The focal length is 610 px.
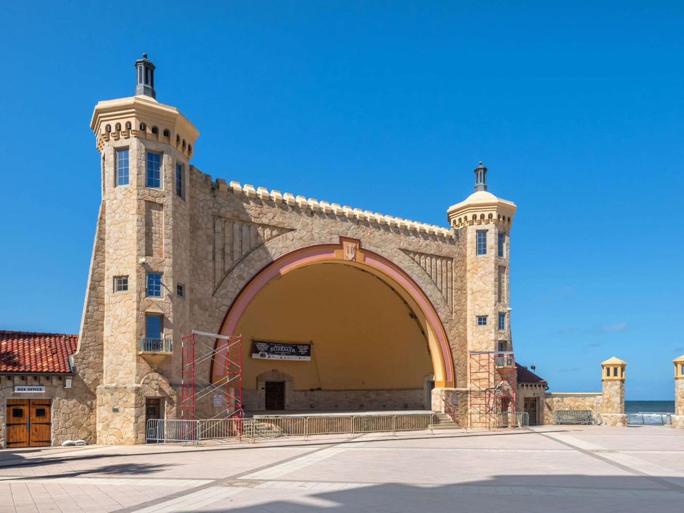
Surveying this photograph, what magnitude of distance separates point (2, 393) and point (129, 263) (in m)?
6.40

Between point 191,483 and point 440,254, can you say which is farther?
point 440,254

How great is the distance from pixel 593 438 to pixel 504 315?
9843 millimetres

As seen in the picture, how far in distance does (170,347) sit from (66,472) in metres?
8.12

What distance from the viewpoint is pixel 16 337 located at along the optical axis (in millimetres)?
24171

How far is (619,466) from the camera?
1783 centimetres

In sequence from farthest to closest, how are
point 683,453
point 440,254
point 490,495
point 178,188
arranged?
point 440,254, point 178,188, point 683,453, point 490,495

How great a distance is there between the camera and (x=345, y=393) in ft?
134

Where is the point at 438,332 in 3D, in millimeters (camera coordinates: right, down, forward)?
(5526, 4376, 34949)

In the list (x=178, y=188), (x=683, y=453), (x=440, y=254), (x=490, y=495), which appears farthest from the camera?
(x=440, y=254)

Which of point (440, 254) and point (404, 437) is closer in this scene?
point (404, 437)

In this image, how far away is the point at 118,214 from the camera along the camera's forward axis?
80.0 ft

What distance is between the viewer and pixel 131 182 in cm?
2425

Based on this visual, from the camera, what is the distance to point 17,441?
878 inches

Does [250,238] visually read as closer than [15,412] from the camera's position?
No

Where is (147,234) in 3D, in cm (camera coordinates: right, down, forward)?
(-773, -87, 2426)

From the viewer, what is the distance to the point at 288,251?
1177 inches

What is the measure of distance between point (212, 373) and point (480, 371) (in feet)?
54.2

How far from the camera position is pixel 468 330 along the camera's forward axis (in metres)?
36.3

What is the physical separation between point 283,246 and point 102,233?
8.52 meters

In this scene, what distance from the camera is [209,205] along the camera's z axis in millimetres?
27506

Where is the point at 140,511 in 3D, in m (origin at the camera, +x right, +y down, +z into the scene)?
(-3.67, 4.65, 11.12)

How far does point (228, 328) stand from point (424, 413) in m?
12.2
